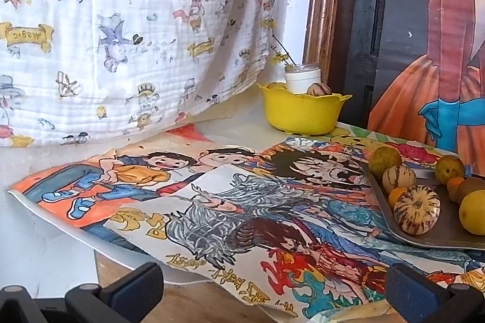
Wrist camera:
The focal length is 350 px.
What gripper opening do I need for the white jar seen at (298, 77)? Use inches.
3.2
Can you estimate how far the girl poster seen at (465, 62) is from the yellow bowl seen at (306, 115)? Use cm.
61.9
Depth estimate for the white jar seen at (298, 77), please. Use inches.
29.1
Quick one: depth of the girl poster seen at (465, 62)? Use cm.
93.9
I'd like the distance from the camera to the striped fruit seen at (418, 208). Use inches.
13.4
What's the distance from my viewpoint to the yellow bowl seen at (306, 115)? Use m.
0.736
